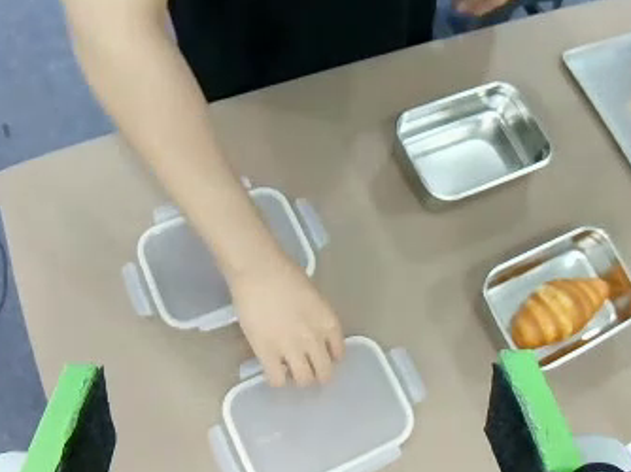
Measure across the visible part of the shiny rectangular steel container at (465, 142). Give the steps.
Actual size ≈ 12.5 cm
Opposite edges: (455, 96), (491, 187)
Size in pixels = sqrt((491 - 455)^2 + (187 - 96)^2) = 98 px
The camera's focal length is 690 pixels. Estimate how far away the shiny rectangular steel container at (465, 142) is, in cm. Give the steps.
Depth = focal length * actual size / size in pixels = 690 * 12.5 / 98 = 88.0 cm
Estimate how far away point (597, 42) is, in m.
0.986
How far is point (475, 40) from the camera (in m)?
0.961
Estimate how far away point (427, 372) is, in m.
0.737
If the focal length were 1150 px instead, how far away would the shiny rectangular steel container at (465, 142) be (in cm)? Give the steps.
Depth = focal length * actual size / size in pixels = 1150 * 12.5 / 98 = 146.7 cm
